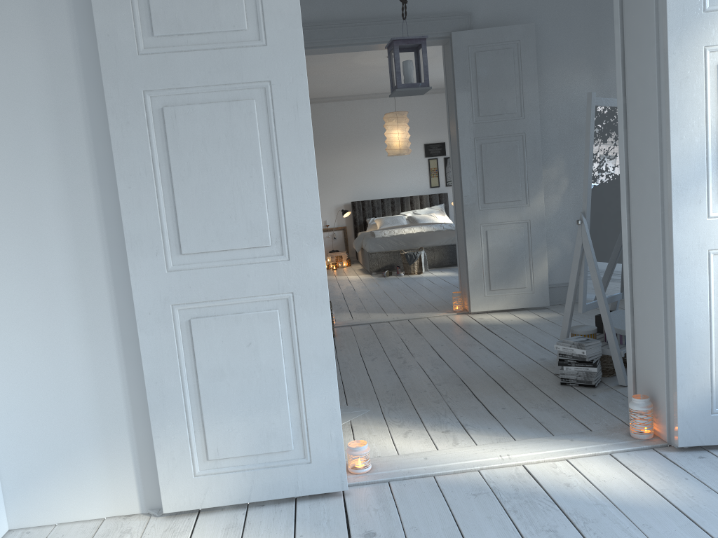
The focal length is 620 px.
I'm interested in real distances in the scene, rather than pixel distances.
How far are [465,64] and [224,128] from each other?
3516mm

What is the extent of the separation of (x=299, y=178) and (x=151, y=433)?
107cm

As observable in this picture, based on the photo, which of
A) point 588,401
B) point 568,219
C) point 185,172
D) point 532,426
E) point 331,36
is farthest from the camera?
point 568,219

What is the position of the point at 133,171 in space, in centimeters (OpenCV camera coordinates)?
(-75, -36, 207)

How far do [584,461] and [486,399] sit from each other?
0.83 meters

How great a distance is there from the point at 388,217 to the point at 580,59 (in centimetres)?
517

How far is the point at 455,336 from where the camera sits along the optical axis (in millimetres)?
4617

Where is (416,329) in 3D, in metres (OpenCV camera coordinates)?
(0.46, 0.39, 4.97)

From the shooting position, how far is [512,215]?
206 inches

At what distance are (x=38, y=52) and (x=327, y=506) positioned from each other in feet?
6.03

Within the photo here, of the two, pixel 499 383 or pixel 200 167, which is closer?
pixel 200 167

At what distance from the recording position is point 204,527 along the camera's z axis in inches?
84.4

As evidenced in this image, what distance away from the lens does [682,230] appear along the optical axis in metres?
2.26

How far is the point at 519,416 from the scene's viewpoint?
2.90 metres

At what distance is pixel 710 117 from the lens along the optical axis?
221 centimetres

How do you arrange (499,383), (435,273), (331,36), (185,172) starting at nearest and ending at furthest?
(185,172)
(499,383)
(331,36)
(435,273)

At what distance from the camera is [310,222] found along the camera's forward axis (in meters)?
2.14

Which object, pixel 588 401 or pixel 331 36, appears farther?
pixel 331 36

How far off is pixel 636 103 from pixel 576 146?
3.04 meters

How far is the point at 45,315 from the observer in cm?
218

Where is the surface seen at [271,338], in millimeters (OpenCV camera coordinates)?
(-306, 202, 2178)

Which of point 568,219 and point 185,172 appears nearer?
point 185,172

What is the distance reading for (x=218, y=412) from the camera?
2.20 metres
